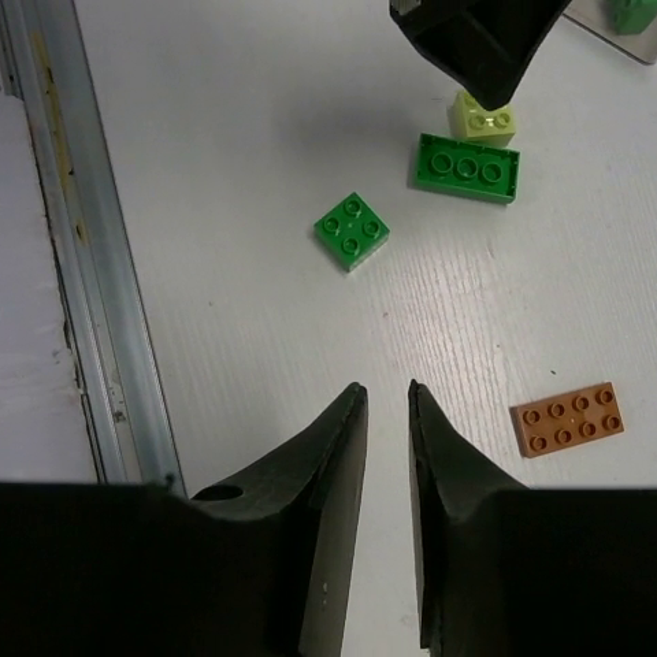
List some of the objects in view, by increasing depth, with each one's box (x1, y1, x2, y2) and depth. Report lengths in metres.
- green toy brick: [315, 193, 390, 271]; 0.311 m
- brown toy brick: [511, 382, 624, 459]; 0.324 m
- green toy brick: [416, 134, 519, 204]; 0.336 m

